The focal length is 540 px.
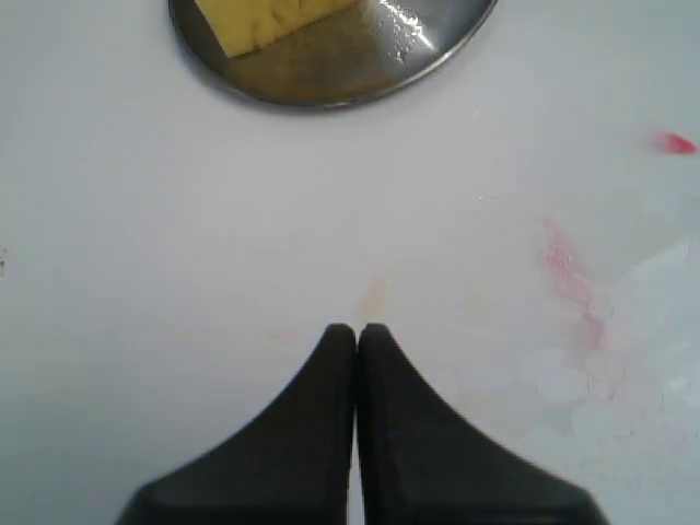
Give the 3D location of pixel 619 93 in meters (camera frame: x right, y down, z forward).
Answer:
(0.173, -0.094, 0.348)

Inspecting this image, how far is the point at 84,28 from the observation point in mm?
450

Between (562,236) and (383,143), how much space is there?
0.130 metres

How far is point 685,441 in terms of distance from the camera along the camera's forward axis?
10.96 inches

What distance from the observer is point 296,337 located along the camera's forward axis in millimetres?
333

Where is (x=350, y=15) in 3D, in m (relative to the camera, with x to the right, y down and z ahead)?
(0.001, -0.167, 0.402)

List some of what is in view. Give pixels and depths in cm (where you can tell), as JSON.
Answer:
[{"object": "sponge", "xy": [273, 16]}, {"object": "plate", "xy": [328, 76], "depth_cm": 38.6}, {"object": "tiny red fleck", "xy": [672, 142], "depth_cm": 33.2}, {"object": "spill", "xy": [568, 273], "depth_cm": 31.8}]

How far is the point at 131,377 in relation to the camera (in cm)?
34.2

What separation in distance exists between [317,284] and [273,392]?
0.070m

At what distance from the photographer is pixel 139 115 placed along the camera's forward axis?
41.0 cm

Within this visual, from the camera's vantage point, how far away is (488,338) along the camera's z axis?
1.028ft

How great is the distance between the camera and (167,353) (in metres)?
0.343

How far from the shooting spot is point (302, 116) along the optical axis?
38.5 centimetres

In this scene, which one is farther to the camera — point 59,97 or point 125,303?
point 59,97

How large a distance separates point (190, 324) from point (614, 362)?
251 millimetres

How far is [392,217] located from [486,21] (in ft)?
0.524

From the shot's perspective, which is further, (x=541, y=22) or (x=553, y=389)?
(x=541, y=22)

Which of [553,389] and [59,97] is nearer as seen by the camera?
[553,389]
